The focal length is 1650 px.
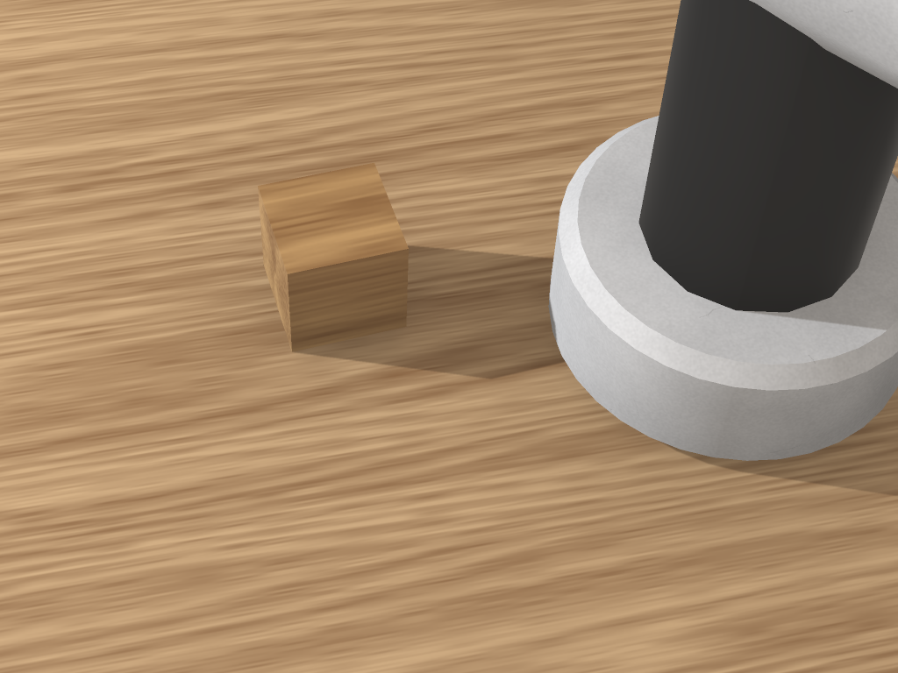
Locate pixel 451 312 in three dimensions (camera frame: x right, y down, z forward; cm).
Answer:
(0.1, -0.6, 40.7)

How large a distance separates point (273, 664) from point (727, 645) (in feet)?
0.318

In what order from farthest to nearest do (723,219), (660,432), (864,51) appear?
(660,432)
(723,219)
(864,51)

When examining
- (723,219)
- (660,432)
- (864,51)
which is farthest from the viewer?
(660,432)

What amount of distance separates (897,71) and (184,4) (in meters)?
0.249

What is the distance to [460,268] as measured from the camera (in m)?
0.416

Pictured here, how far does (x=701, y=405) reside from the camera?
0.365 meters

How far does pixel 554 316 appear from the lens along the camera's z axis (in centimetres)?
39.5

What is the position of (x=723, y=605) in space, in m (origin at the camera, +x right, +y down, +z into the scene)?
(0.060, 0.059, 0.359)

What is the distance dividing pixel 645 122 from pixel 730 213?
2.53 inches

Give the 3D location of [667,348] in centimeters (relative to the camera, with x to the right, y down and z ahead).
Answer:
(4.8, 0.3, 36.0)

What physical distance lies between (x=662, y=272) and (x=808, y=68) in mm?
74

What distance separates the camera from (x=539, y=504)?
0.373m

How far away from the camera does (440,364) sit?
39.7cm

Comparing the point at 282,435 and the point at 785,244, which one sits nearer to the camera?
the point at 785,244

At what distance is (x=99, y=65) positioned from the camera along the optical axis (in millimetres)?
458

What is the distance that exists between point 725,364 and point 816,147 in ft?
0.181

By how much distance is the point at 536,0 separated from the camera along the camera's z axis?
48.2 cm

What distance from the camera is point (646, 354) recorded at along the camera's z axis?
0.362 m

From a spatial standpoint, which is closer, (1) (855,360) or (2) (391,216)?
(1) (855,360)

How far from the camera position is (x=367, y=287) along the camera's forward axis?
0.388 metres

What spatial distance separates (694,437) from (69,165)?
18.0 cm
